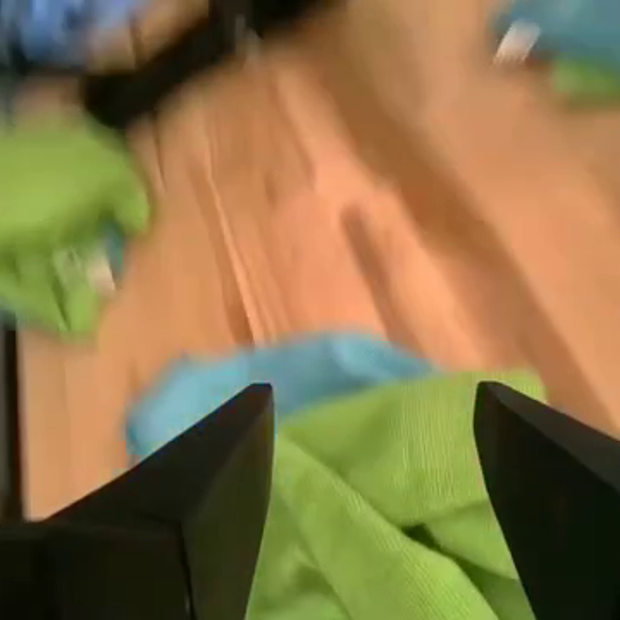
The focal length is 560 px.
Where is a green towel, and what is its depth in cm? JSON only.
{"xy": [55, 186], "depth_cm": 46.4}
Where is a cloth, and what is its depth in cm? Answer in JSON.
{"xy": [321, 367], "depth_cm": 33.3}
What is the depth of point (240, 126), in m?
0.478
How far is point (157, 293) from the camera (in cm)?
45.1
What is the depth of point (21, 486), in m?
0.443
